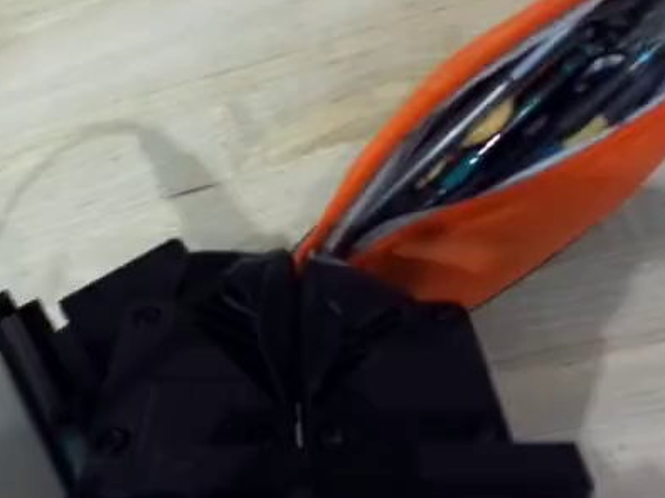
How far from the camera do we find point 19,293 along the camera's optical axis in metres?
0.38

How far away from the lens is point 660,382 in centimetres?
30.2

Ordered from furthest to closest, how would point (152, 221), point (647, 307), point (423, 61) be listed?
point (152, 221), point (423, 61), point (647, 307)

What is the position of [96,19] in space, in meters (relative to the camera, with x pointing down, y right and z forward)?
(-0.149, -0.153, 0.385)

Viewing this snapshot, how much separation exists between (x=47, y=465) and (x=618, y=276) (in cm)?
26.2

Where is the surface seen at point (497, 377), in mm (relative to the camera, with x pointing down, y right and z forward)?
(64, 82, 318)

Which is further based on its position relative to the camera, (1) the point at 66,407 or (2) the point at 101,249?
(2) the point at 101,249

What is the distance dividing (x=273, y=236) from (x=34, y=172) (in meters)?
0.17

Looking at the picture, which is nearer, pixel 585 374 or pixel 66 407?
pixel 66 407

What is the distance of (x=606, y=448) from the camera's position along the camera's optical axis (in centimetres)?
30.5

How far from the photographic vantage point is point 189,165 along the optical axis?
36.2cm

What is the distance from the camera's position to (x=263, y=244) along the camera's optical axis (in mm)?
349

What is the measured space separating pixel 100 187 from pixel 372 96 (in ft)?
0.58

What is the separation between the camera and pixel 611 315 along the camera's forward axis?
0.31 m

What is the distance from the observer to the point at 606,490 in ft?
1.00

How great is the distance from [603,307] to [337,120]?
0.17m

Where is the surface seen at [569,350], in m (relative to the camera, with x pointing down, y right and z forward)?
(0.049, 0.115, 0.311)

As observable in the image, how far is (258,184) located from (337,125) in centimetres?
5.6

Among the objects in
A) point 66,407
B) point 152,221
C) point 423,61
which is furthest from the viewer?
point 152,221

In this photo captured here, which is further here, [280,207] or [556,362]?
[280,207]

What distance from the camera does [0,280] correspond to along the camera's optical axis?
1.270 ft

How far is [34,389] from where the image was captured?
195 mm

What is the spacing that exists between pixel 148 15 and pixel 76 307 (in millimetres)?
228
